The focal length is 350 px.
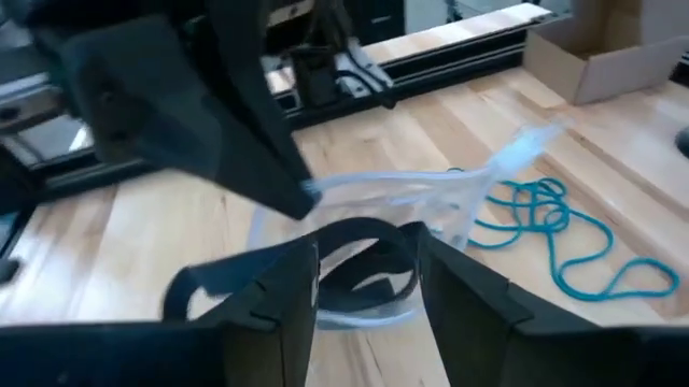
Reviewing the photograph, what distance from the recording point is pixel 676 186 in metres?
0.28

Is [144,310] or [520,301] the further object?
[144,310]

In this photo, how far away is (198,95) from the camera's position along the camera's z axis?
0.11 m

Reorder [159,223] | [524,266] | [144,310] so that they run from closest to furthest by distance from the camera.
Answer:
[524,266]
[144,310]
[159,223]

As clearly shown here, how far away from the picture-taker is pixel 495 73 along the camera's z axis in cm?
44.7

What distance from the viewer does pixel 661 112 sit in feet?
1.12

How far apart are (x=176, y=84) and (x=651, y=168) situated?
0.37m

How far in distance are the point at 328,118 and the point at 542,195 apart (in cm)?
25.0

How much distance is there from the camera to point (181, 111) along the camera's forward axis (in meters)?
0.11

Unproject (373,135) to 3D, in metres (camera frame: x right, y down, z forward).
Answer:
(0.033, -0.063, 0.395)

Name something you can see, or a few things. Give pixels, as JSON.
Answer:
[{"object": "black band", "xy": [365, 234]}]

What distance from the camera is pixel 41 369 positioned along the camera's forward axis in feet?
0.12

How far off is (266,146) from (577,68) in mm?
367

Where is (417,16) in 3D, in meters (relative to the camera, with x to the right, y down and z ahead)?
(0.536, -1.279, 2.534)

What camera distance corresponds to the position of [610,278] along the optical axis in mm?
233

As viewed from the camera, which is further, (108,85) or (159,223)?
(159,223)

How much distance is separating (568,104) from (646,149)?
0.09 metres

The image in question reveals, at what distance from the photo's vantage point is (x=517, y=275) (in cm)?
24.7
